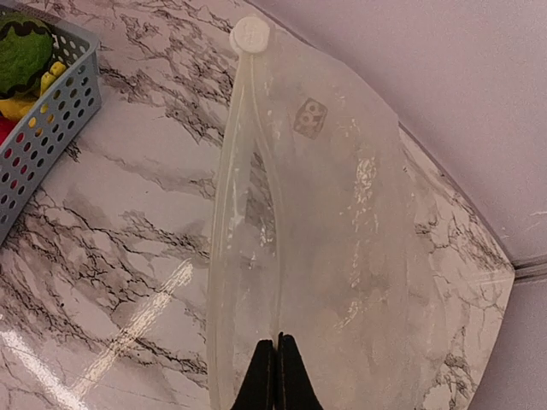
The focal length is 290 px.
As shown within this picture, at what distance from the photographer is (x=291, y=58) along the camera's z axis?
0.34m

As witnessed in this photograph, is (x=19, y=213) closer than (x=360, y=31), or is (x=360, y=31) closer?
(x=19, y=213)

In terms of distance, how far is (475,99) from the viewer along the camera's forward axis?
291 millimetres

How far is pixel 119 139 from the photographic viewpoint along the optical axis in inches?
10.04

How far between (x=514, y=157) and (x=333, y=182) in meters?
0.27

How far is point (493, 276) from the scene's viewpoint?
1.133ft

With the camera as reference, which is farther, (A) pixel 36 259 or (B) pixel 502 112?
(B) pixel 502 112

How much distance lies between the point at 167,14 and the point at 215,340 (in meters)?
0.39

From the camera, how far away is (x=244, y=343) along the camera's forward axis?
0.22 meters

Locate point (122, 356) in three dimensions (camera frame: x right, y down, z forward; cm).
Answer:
(-11.8, 12.6, 19.9)

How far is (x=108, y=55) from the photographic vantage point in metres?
0.28

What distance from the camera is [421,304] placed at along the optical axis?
29.3 cm

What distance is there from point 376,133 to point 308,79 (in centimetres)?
10.4

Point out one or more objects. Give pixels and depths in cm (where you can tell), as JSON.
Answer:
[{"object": "narrow pale zipper strip", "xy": [255, 95], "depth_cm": 29.9}, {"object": "clear crinkly zip-top bag", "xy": [342, 222]}, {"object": "white round slider", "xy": [249, 34]}]

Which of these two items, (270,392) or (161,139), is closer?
(270,392)

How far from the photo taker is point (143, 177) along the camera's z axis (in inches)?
9.90

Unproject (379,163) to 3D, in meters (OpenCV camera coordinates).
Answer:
(0.130, -0.045, 0.320)

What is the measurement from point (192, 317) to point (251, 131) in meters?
0.18
